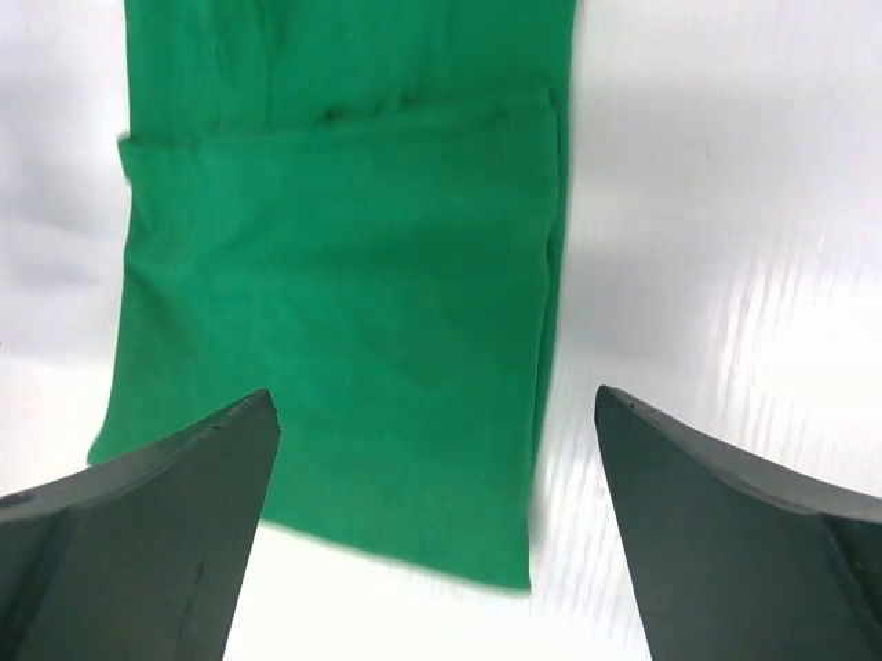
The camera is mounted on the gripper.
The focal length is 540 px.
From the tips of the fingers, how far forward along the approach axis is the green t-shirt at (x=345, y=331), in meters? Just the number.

0.084

